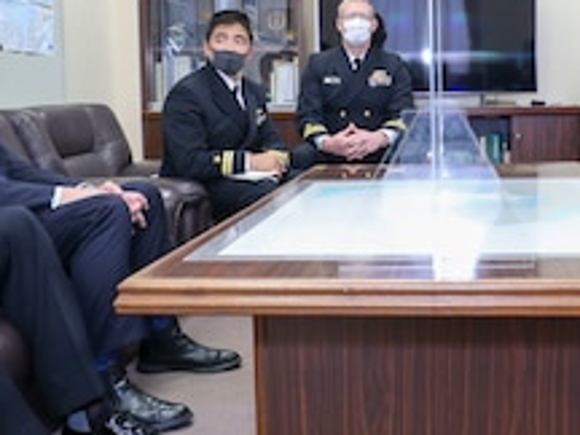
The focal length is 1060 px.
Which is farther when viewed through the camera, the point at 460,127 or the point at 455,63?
the point at 455,63

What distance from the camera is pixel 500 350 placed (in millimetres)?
1724

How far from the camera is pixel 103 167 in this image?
451 cm

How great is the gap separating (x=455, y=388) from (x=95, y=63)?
407cm

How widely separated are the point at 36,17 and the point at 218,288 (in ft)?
11.6

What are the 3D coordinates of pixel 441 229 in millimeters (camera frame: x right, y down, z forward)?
(261, 20, 1815)

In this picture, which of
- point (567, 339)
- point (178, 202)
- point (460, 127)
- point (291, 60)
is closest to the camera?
point (567, 339)

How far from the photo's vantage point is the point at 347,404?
178cm

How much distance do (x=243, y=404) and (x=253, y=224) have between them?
37.6 inches

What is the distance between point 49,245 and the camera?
217 centimetres

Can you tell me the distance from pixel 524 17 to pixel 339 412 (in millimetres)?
4493

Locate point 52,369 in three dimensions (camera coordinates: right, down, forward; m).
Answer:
(-0.46, 0.29, 2.08)

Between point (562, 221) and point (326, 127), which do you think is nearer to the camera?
point (562, 221)

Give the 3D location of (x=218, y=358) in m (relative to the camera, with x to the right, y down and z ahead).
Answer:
(-0.21, 0.41, 3.12)

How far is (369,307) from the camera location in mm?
1356

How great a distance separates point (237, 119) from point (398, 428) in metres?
2.31

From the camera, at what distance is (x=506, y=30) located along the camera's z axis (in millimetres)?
5865

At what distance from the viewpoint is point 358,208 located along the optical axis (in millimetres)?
2164

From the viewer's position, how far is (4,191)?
268 cm

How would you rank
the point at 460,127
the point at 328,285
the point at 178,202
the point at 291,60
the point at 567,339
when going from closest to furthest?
the point at 328,285 < the point at 567,339 < the point at 460,127 < the point at 178,202 < the point at 291,60

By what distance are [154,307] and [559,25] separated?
5078 mm

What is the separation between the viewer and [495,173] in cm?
280

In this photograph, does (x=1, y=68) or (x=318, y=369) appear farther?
(x=1, y=68)
